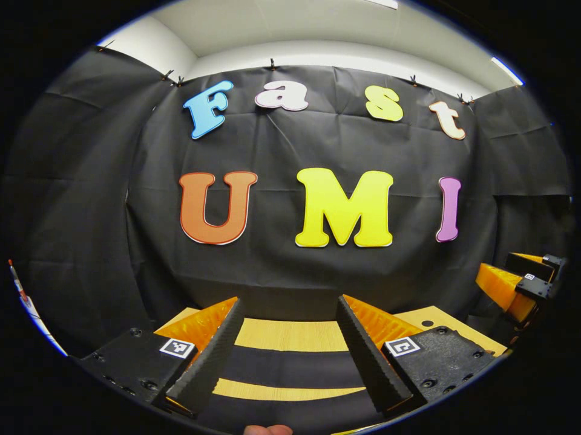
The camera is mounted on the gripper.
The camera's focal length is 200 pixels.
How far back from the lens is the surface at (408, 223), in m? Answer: About 0.597m.
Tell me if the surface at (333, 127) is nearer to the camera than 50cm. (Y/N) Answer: N
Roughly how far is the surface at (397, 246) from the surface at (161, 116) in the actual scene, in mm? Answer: That's roughly 1179mm.
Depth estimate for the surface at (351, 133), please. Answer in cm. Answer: It's roughly 63.8cm from the lens.
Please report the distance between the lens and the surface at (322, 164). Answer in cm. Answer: About 63.4cm from the camera.
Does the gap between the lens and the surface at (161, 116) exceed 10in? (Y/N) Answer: Y
